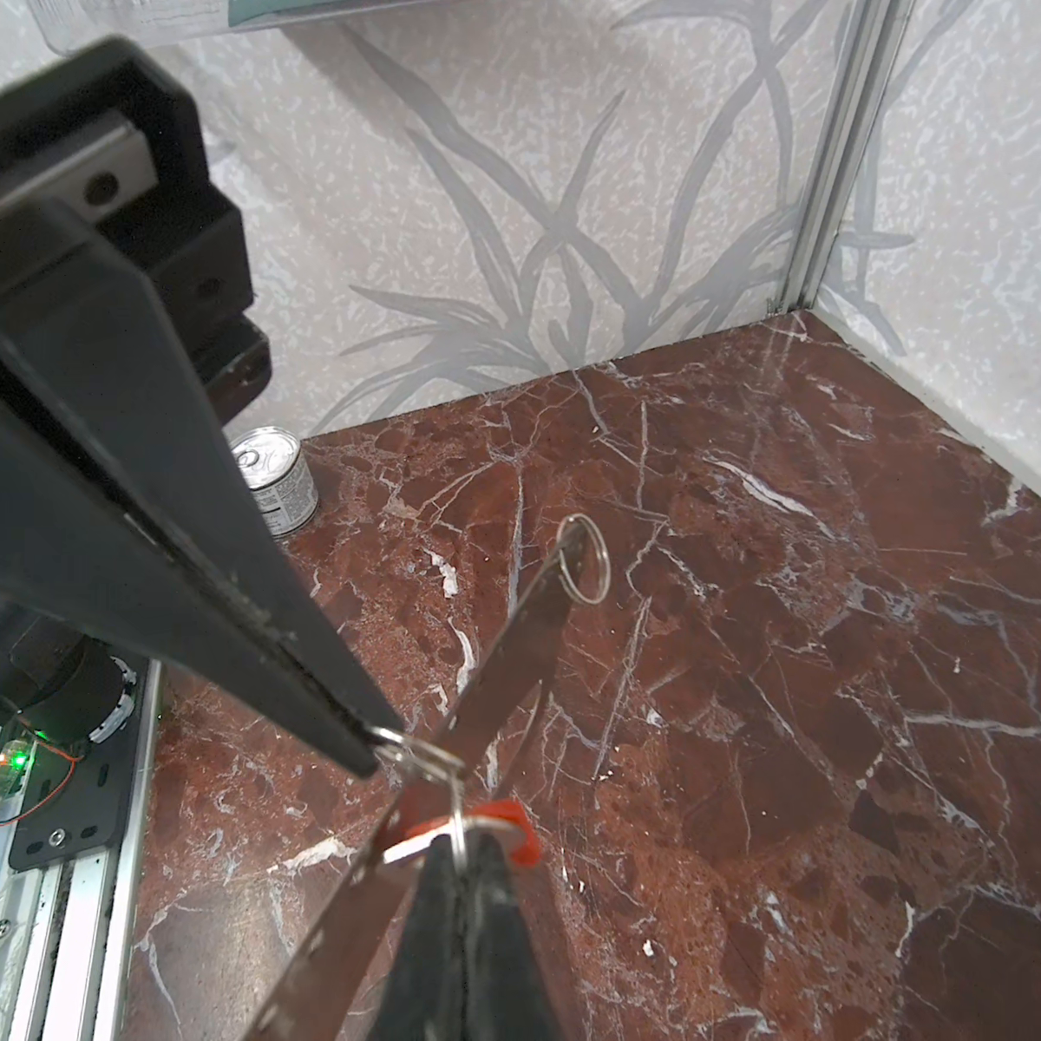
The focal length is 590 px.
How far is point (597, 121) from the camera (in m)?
0.549
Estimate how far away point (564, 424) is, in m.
0.592
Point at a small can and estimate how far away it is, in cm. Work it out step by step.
Pixel: (266, 449)
Opposite edges: (257, 429), (302, 524)
Size in pixels = √((302 − 257)² + (524 − 429)²) = 105 px
Physical size ≈ 9.2 cm
Depth = focal length × physical size ÷ size in pixels = 590 × 9.2 ÷ 105 = 51.7 cm
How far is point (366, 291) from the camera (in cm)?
61.0
